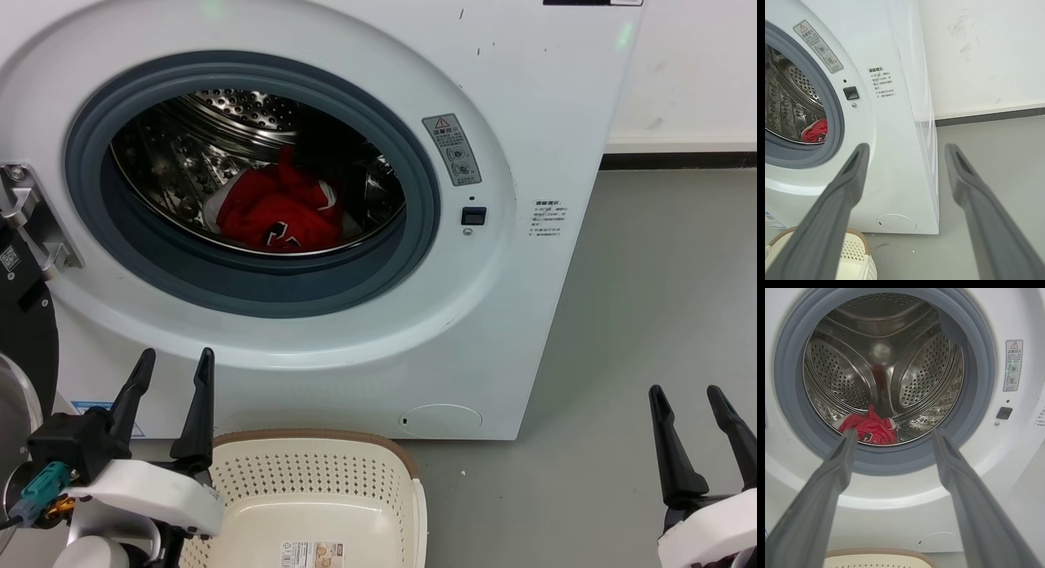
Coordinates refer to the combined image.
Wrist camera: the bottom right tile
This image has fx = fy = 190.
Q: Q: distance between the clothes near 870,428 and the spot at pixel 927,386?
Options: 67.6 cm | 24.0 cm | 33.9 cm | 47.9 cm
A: 33.9 cm
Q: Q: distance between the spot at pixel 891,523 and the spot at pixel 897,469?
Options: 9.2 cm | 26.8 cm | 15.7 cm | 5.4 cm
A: 15.7 cm
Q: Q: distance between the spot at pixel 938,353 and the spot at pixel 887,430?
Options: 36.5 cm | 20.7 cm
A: 36.5 cm
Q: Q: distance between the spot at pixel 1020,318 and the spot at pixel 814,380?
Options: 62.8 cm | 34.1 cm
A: 62.8 cm
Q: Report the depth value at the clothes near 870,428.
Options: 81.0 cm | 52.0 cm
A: 52.0 cm
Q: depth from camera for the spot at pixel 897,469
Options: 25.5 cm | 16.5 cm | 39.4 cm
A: 39.4 cm
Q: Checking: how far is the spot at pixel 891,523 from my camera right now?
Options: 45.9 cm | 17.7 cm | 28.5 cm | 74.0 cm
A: 45.9 cm
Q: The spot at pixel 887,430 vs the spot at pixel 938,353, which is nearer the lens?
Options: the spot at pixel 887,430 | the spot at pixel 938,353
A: the spot at pixel 887,430
